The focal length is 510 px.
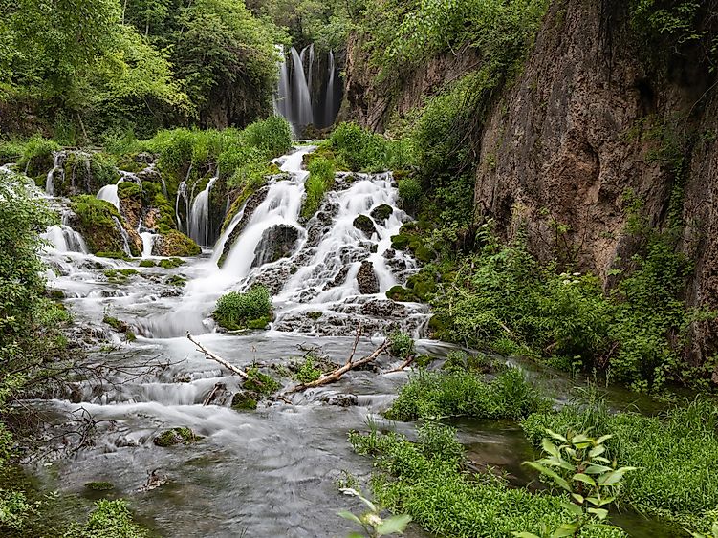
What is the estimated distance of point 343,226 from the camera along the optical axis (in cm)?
1547

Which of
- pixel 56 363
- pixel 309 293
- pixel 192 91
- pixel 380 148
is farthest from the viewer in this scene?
pixel 192 91

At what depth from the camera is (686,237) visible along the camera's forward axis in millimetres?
8023

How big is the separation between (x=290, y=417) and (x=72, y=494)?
107 inches

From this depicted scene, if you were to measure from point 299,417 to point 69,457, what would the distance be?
2.66 meters

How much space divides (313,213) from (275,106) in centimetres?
2039

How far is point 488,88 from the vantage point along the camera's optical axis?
1368 centimetres

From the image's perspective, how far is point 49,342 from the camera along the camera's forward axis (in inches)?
235

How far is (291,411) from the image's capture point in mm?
6957

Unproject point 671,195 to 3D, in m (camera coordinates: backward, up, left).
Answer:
(-8.70, 1.26, -5.35)

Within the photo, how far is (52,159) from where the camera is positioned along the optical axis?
18.8 metres

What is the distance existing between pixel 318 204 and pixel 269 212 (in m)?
1.71

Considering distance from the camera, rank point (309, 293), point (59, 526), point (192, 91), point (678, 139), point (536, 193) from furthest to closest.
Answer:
point (192, 91), point (309, 293), point (536, 193), point (678, 139), point (59, 526)

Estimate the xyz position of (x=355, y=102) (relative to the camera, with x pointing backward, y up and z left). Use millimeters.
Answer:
(-28624, 9367, 215)

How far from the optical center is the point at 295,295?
43.1 feet

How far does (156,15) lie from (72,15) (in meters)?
22.0

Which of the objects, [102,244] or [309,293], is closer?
[309,293]

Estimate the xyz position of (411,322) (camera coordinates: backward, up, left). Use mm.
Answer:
(-11094, -1167, -1147)

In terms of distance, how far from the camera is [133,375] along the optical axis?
7649 mm

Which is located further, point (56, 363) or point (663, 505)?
point (56, 363)

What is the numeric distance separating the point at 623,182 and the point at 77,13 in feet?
34.3

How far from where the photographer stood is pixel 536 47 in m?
11.7

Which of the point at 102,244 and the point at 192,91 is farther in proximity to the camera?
the point at 192,91
